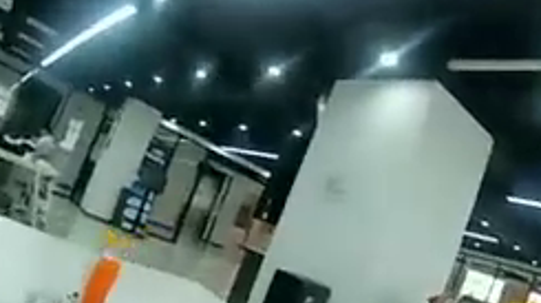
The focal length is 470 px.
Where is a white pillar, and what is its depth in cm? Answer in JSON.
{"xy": [380, 202], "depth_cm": 328.0}
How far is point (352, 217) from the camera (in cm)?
336.9
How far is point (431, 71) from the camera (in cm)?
365.8
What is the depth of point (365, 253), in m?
3.181
